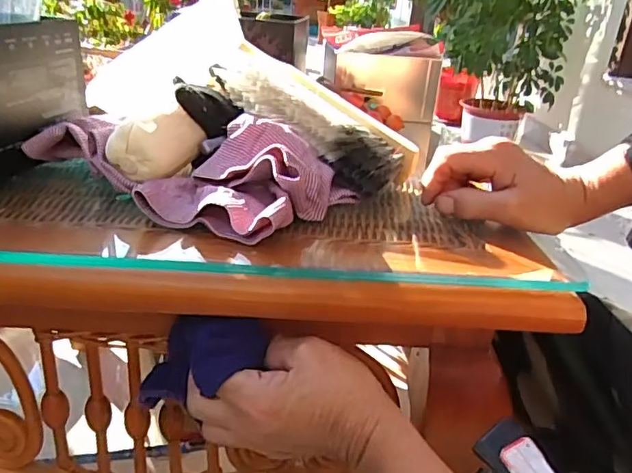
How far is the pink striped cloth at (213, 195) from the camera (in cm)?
41.2
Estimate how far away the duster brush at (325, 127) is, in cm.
47.5
